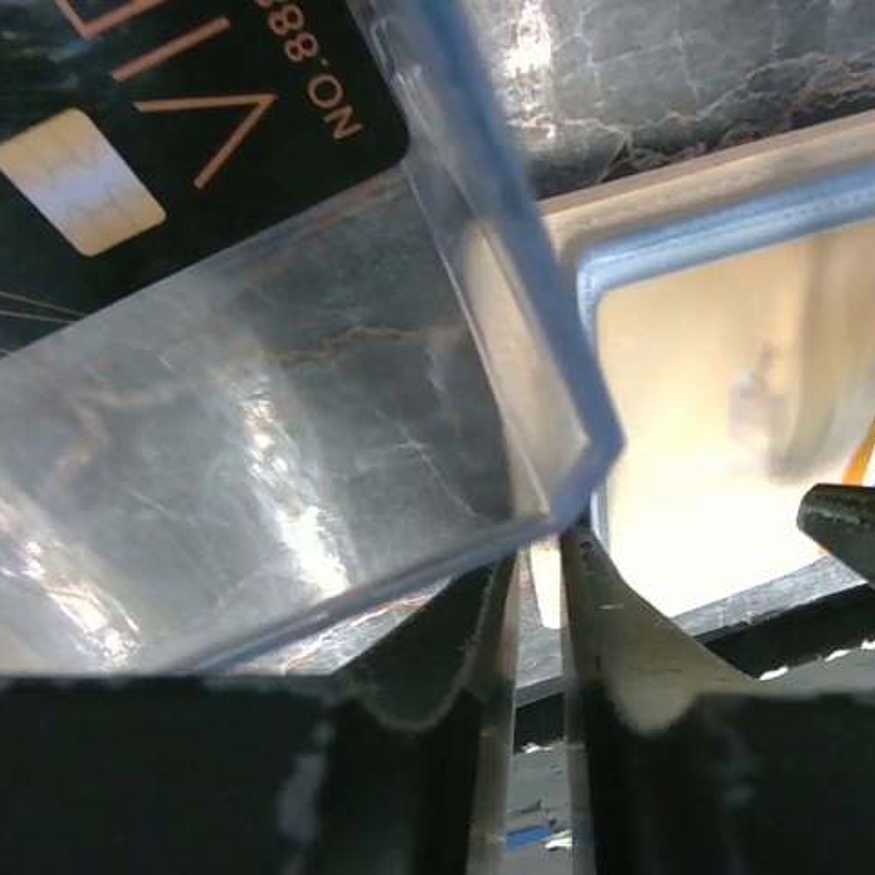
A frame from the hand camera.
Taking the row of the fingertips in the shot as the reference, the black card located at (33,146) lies above it.
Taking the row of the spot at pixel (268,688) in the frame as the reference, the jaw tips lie above it.
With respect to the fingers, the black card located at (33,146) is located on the left.
